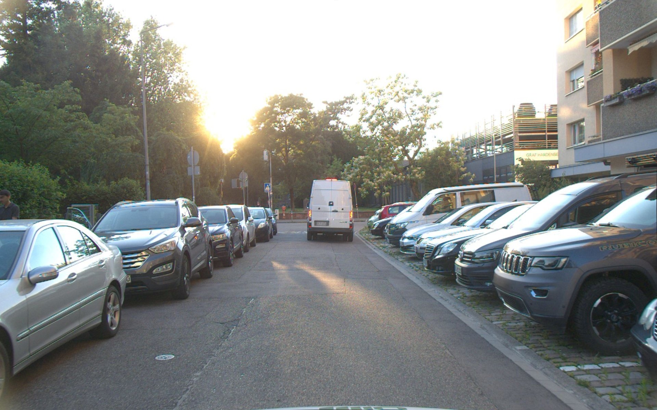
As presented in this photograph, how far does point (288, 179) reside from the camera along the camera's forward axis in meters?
68.5

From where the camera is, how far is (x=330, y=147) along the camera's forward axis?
76118mm

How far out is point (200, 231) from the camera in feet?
35.3

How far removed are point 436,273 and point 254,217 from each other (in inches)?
430

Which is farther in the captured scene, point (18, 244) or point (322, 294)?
point (322, 294)

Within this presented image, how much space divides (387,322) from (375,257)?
9.36 m

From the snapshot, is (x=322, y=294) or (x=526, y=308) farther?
(x=322, y=294)

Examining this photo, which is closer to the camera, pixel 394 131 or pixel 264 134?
pixel 394 131

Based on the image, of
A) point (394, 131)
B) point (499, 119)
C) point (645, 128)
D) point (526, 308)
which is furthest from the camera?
point (499, 119)

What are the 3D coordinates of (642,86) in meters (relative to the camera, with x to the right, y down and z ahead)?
(8.01, -2.86, 14.36)

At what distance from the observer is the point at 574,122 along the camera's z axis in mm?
30074

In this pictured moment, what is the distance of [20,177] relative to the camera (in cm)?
1414

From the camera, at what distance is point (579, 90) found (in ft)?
93.9

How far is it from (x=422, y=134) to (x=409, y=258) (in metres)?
33.2

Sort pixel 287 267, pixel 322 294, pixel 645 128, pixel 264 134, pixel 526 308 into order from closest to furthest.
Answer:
pixel 526 308 < pixel 322 294 < pixel 287 267 < pixel 645 128 < pixel 264 134

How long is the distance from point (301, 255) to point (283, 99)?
188 ft

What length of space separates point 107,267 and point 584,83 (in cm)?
2706

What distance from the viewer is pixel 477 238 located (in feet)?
29.8

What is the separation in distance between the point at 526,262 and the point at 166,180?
25994 mm

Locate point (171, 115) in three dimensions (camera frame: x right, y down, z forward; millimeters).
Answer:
(-14931, -7583, 50736)

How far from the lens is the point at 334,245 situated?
21310 millimetres

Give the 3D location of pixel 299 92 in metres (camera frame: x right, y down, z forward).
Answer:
(-4.48, -13.41, 71.33)

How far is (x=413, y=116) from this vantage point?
48696 mm
